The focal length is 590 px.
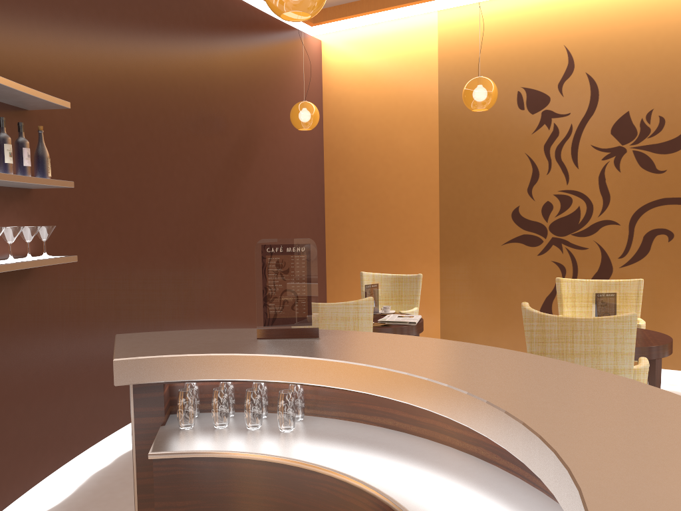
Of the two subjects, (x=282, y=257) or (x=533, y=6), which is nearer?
(x=282, y=257)

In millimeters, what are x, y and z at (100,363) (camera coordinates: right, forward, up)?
(-1652, 4052, -742)

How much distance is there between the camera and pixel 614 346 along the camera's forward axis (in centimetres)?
344

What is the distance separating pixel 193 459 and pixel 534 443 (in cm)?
118

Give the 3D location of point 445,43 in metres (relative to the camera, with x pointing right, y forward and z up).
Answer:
(1.16, 6.52, 2.34)

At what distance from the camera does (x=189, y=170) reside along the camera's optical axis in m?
5.16

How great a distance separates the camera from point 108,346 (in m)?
4.15

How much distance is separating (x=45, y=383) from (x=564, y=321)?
3.10 meters

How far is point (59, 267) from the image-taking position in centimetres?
363

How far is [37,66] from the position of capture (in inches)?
136

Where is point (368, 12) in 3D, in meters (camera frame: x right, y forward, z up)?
(0.30, 6.51, 2.68)

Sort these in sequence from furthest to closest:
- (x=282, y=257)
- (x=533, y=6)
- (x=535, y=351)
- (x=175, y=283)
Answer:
(x=533, y=6)
(x=175, y=283)
(x=535, y=351)
(x=282, y=257)

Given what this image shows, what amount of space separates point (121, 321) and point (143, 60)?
2013 millimetres

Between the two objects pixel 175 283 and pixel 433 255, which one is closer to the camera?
pixel 175 283

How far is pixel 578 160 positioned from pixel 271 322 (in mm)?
4536

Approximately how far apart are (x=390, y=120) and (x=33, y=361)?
15.6 feet

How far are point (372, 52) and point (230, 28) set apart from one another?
6.25ft

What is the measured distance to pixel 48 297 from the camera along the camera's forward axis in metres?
3.52

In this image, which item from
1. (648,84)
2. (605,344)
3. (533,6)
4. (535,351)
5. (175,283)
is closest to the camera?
(605,344)

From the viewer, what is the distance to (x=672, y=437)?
1289 millimetres

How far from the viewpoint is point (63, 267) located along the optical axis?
3670 millimetres

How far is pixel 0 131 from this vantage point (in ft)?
9.60
